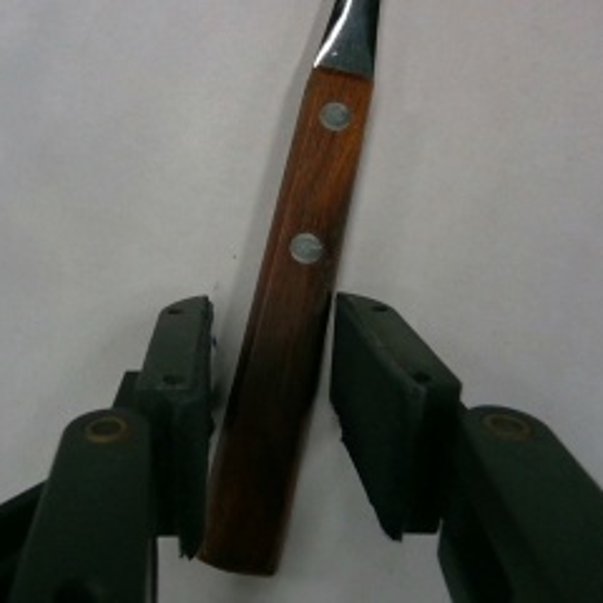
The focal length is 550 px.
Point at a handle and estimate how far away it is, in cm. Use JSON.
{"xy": [292, 330], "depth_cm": 9.6}
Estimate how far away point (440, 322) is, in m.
0.112
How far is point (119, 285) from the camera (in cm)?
11.4
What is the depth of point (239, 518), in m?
0.100
